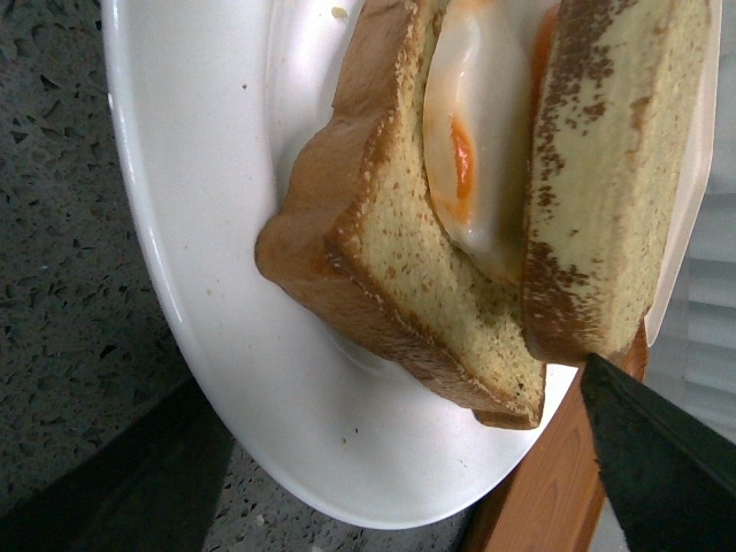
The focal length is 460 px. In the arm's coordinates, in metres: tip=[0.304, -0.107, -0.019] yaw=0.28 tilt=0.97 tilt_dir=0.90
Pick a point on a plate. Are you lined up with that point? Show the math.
Plate: at (223, 85)
Going straight down, the gripper lands at: (366, 370)
Error right in the image ≈ -0.043 m
Error up in the image ≈ 0.053 m
Image right, in the arm's axes = (cos(yaw), sin(yaw)) = (cos(0.28), sin(0.28)) = (0.961, 0.276)
Image up, in the arm's axes = (-sin(yaw), cos(yaw)) = (-0.276, 0.961)
Move = error right * image right + error up * image up = -0.043 * (0.961, 0.276) + 0.053 * (-0.276, 0.961) = (-0.056, 0.039) m
Target = tip + move = (0.304, -0.107) + (-0.056, 0.039) = (0.248, -0.068) m
Distance to move = sqrt((-0.056)^2 + 0.039^2) = 0.068 m
Lined up (within 0.02 m)? 0.068 >= 0.02, so no
